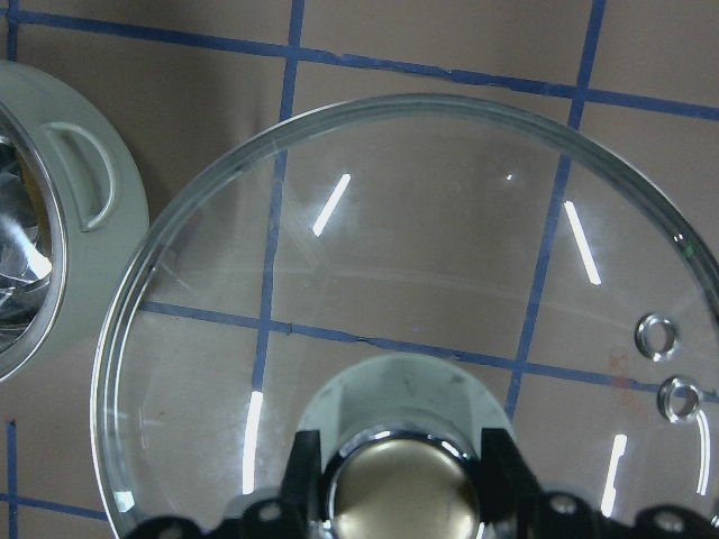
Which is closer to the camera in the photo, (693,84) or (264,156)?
(264,156)

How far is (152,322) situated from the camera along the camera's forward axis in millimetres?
463

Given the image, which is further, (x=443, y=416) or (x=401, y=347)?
(x=401, y=347)

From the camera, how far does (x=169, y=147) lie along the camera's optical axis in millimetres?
454

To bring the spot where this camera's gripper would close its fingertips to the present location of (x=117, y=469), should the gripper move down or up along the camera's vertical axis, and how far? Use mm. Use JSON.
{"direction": "down", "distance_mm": 24}

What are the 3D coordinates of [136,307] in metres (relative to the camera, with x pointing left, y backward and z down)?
(0.088, -0.205, 0.015)

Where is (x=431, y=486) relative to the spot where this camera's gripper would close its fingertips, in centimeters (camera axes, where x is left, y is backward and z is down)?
(-0.7, 2.1, 0.0)

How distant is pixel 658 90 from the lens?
16.37 inches

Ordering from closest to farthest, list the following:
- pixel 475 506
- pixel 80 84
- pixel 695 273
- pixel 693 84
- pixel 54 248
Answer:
pixel 475 506 < pixel 695 273 < pixel 54 248 < pixel 693 84 < pixel 80 84

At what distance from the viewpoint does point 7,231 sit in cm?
43.5

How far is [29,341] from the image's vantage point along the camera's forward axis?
36.0 cm

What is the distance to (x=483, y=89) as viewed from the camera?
42.6 cm

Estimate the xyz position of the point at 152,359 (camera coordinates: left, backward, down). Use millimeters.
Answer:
(184, -458, 79)

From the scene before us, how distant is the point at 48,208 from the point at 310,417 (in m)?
0.267

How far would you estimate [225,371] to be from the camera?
484 millimetres

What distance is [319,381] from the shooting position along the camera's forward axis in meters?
0.491

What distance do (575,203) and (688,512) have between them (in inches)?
14.44

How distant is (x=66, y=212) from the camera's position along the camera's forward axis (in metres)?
0.338

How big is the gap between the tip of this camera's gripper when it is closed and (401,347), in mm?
315

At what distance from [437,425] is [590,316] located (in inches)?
14.00

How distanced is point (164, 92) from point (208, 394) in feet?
0.884

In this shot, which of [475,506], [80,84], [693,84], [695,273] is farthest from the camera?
[80,84]

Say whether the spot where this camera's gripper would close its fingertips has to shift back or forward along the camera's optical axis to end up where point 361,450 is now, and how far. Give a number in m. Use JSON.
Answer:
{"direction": "back", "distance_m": 0.018}

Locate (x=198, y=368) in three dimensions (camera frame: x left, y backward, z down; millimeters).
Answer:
(148, -474, 90)

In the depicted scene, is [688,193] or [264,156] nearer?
[264,156]

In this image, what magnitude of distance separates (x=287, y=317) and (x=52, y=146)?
0.748ft

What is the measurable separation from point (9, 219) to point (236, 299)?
0.197 meters
